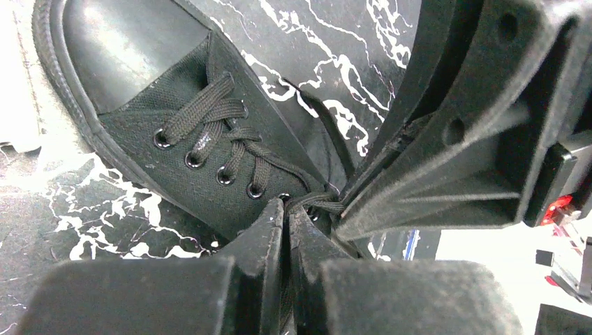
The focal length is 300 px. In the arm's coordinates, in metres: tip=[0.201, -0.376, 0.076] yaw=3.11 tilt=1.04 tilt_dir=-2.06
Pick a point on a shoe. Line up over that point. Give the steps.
Shoe: pixel (175, 114)
Where the gripper would land: (232, 198)
Gap right in the image: about -0.050 m
Gap up in the image: about 0.041 m
Image right, in the arm's axes = (cos(yaw), sin(yaw)) = (cos(3.11), sin(3.11)) = (-1.000, 0.032)
Image up, in the arm's axes = (-sin(yaw), cos(yaw)) = (-0.032, -1.000)
Move = gap right * image right + gap up * image up = -0.050 * (-1.000, 0.032) + 0.041 * (-0.032, -1.000) = (0.049, -0.043) m
Goal = tip + move = (0.201, -0.376) + (0.049, -0.043) = (0.250, -0.419) m
Distance to move = sqrt(0.049^2 + (-0.043)^2) = 0.065 m
Lined up before the move (within 0.02 m)? 0.065 >= 0.02, so no
